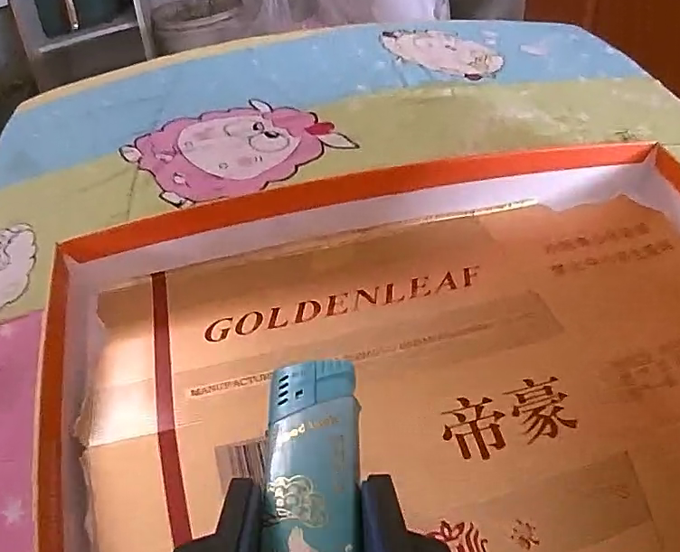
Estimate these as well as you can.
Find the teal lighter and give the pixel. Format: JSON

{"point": [310, 524]}

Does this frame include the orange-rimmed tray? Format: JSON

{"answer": true}

